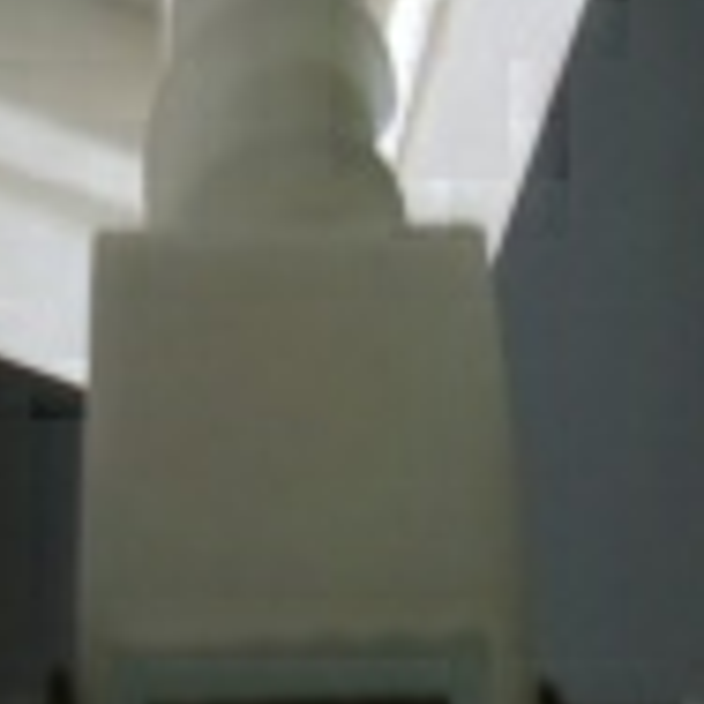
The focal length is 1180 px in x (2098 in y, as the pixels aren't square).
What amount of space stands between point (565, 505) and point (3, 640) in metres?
0.13

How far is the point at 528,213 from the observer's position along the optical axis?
9.65 inches

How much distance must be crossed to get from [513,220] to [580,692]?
0.276 ft

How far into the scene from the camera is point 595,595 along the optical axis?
0.944 feet

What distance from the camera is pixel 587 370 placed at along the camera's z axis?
0.862 ft

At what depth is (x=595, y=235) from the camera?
0.818ft

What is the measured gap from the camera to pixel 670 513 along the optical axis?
11.07 inches

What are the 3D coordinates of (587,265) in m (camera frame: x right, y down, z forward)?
(0.048, -0.010, 0.252)

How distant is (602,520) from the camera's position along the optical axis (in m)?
0.28

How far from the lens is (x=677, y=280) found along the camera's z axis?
0.26 m

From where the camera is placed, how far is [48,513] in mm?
255

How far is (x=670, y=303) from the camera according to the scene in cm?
25.9

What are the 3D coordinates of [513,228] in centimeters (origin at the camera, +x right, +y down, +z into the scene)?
(3.3, -1.4, 24.6)

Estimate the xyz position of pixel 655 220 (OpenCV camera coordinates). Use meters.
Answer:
(0.062, -0.015, 0.250)
